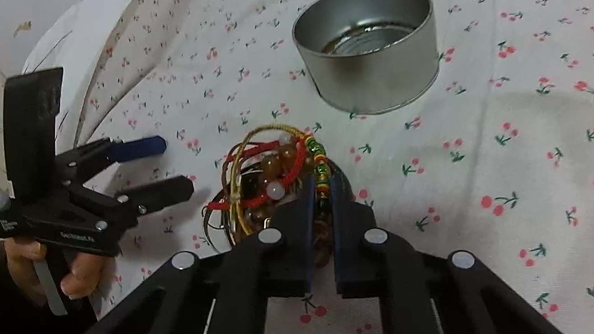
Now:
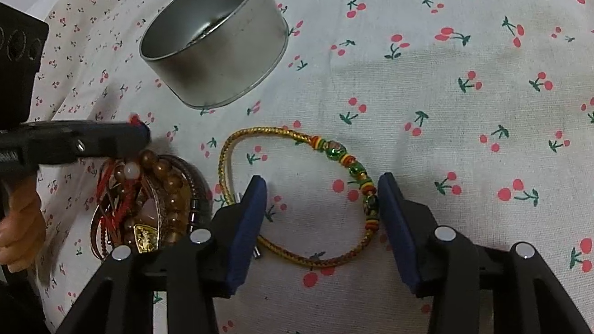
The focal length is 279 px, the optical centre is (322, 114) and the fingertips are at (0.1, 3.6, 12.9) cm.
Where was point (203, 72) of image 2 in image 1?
[365, 79]
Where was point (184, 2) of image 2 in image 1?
[333, 1]
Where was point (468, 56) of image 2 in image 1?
out of view
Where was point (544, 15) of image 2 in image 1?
out of view
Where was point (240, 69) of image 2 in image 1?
[401, 84]
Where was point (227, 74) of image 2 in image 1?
[390, 86]
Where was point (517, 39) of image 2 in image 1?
out of view
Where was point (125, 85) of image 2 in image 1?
[246, 69]
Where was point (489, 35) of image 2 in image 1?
out of view
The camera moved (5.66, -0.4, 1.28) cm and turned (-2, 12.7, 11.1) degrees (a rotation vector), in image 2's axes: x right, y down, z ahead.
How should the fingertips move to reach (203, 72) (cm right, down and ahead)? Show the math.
Match in image 1: (365, 79)
Lens distortion: too large to triangulate
Depth by eye ≈ 15.4 cm
Right of the camera ≈ -7.1 cm
Down from the camera ≈ -2.6 cm
Offset = (right, down, depth) - fingertips = (-7.1, -2.6, 15.4) - (0.1, 3.6, 12.9) = (-7.2, -6.2, 2.5) cm
Is that point where the fingertips would close? no
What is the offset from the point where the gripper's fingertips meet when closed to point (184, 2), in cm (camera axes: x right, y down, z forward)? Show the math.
Match in image 1: (333, 1)
Lens distortion: too large to triangulate
Depth by eye ≈ 19.6 cm
Right of the camera ≈ -11.4 cm
Down from the camera ≈ -9.3 cm
Offset = (right, down, depth) - fingertips = (-11.4, -9.3, 19.6) - (0.1, 3.6, 12.9) = (-11.5, -12.9, 6.7) cm
Is that point where the fingertips would close? no
